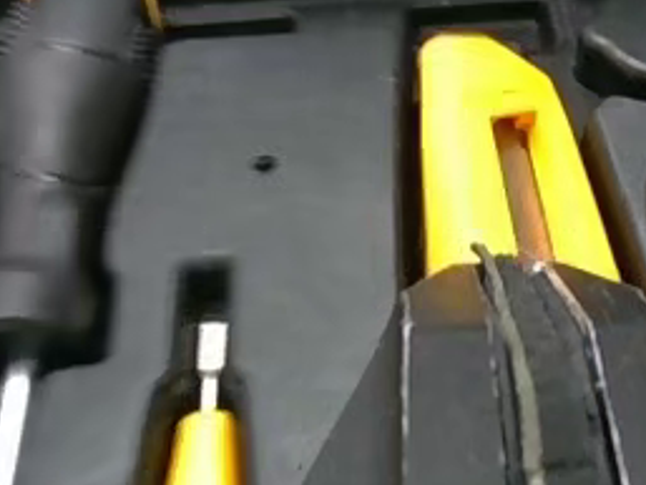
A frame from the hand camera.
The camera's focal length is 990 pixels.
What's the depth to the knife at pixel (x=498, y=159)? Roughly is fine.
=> About 13 centimetres.
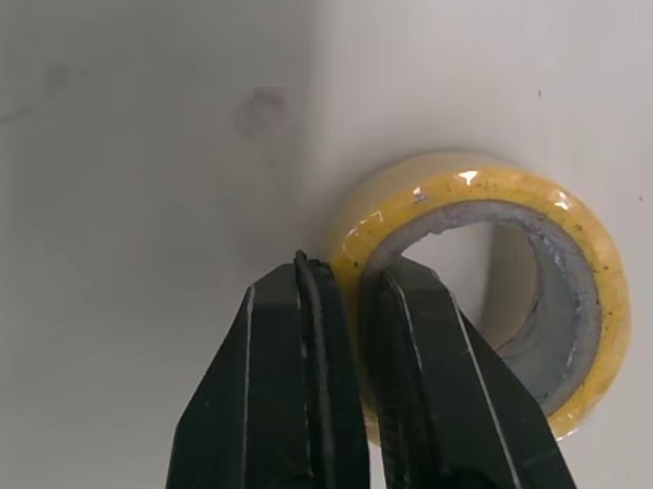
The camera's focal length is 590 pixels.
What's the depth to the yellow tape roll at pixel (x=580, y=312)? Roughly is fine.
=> About 9 centimetres.
